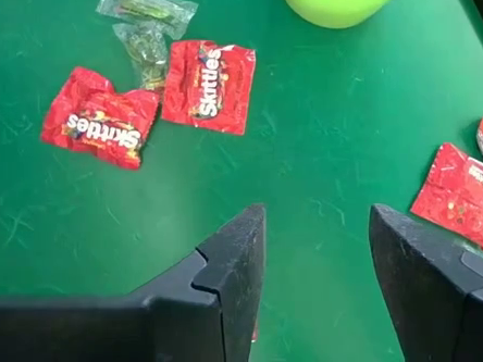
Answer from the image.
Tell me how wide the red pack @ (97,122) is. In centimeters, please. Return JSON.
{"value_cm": 8.1}
